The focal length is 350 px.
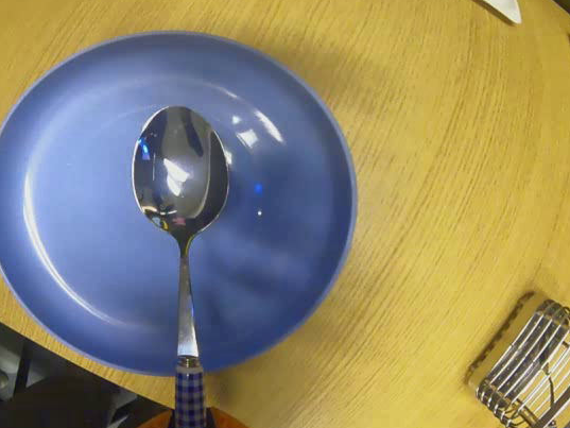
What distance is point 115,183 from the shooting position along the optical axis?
17.4 cm

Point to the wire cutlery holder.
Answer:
(541, 372)

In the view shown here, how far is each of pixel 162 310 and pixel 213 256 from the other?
46 millimetres

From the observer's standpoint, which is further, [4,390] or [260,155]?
[4,390]

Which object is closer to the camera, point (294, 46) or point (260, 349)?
point (260, 349)

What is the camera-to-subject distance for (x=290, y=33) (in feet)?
0.619

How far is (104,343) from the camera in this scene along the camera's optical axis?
15.8 cm

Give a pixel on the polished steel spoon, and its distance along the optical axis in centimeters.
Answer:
(182, 202), 15.4 centimeters

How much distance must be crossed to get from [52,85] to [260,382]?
239 millimetres

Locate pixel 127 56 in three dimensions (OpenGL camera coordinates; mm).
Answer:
(-75, 102, -157)

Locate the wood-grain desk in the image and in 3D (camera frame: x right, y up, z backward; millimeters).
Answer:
(441,202), at (99, 13, -206)

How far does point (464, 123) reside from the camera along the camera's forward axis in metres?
0.205

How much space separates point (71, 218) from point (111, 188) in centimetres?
3.1

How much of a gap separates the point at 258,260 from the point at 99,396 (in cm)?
41.7

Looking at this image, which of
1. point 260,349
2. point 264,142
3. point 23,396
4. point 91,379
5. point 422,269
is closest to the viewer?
point 260,349

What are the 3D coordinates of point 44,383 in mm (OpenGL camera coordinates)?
(-333, -269, -347)

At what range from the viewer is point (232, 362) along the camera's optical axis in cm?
16.0

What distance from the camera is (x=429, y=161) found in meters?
0.203

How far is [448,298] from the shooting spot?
0.695ft

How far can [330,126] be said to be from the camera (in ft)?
0.559
